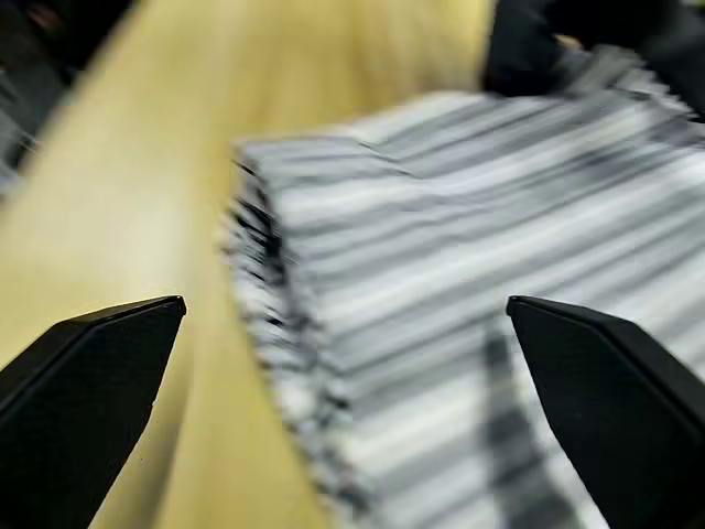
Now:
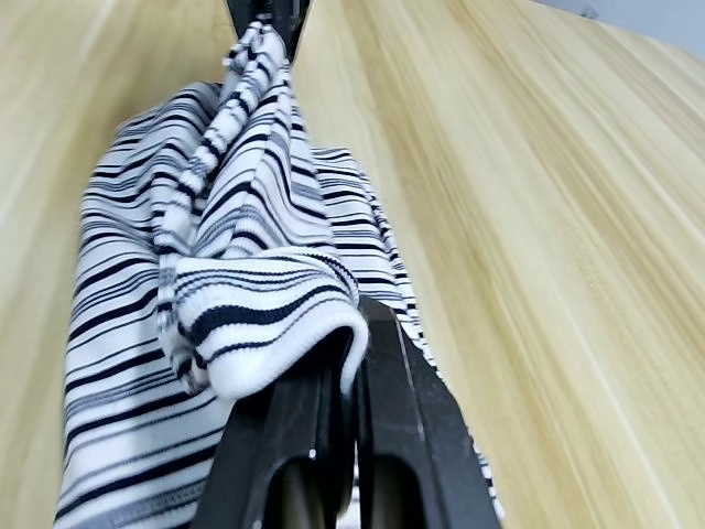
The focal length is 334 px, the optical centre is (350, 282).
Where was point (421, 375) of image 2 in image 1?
on the gripper
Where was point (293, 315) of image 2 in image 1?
moved
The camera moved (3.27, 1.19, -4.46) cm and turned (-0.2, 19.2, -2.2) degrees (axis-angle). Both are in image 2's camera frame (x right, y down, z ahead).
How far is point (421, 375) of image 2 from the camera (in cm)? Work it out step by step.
Match in image 1: it moves with the camera, so can't triangulate
Depth by eye ≈ 6.2 cm
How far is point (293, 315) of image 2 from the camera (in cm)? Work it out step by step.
Match in image 1: it moved, so can't triangulate
Depth by eye ≈ 6.3 cm
